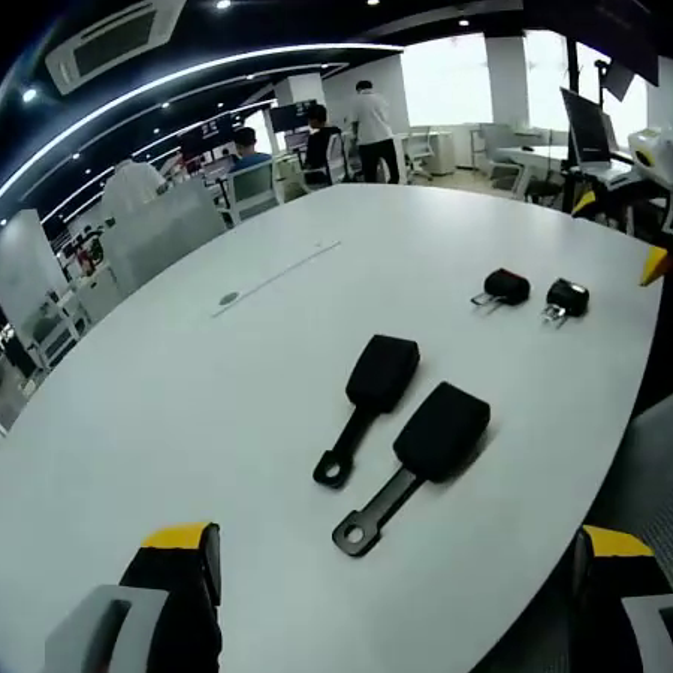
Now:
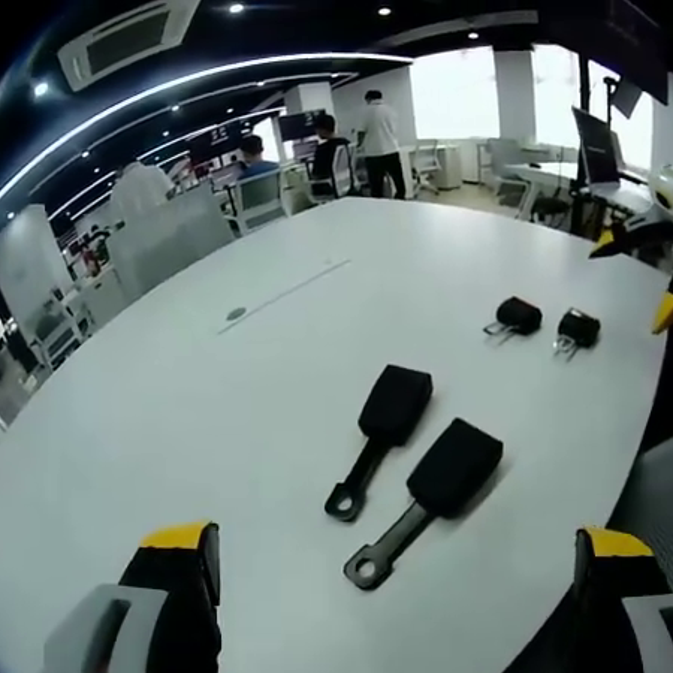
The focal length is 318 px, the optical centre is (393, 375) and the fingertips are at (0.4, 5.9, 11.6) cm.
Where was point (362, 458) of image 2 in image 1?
[350, 425]
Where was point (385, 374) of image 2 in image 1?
[371, 344]
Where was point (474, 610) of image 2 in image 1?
[468, 576]
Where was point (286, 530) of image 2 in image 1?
[274, 501]
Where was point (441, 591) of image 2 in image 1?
[433, 556]
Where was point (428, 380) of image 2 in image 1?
[414, 348]
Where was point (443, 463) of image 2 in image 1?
[430, 428]
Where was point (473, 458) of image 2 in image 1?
[460, 421]
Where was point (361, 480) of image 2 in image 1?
[348, 447]
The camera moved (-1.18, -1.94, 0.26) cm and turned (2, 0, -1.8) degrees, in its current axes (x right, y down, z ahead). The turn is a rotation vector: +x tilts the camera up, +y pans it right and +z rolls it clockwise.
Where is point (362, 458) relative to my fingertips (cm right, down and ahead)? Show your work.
In image 1: (350, 425)
Lens distortion: small
Corrected for the turn = (350, 425) rotated by (-2, 0, 1.8) degrees = (348, 435)
Parallax in y = 435 - 458 = -23 px
Pixels from centre = 435 - 375 = 60 px
Depth = (focal length * move down - pixels from centre * move ahead) / parallax = (318 * (-1.94) - 60 * 0.26) / (-23) = (-616.92 - 15.6) / (-23) = -632.52 / (-23) = 27.5 cm
Right of the camera ~ -2.7 cm
Down from the camera ~ 7.4 cm
From the fingertips = (right, down, depth) - fingertips = (-2.7, 7.4, 27.5) - (0.4, 5.9, 11.6) = (-3.1, 1.5, 15.9) cm
If I closed now, would that point be between the fingertips? no
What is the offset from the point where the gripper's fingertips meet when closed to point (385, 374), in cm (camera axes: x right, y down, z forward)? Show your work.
In image 1: (371, 344)
Lens distortion: small
Corrected for the turn = (371, 344) rotated by (-2, 0, 1.8) degrees = (372, 354)
Parallax in y = 354 - 374 = -20 px
Pixels from centre = 354 - 375 = -21 px
Depth = (focal length * move down - pixels from centre * move ahead) / parallax = (318 * (-1.94) - (-21) * 0.26) / (-20) = (-616.92 - (-5.46)) / (-20) = -611.46 / (-20) = 30.6 cm
Right of the camera = (x - centre x) * depth / focal length = (385 - 393) * 30.6 / 318 = -0.8 cm
Down from the camera = (y - centre y) * depth / focal length = (374 - 375) * 30.6 / 318 = -0.1 cm
From the fingertips = (right, down, depth) - fingertips = (-0.8, -0.1, 30.6) - (0.4, 5.9, 11.6) = (-1.2, -6.0, 19.0) cm
If I closed now, would that point be between the fingertips? no
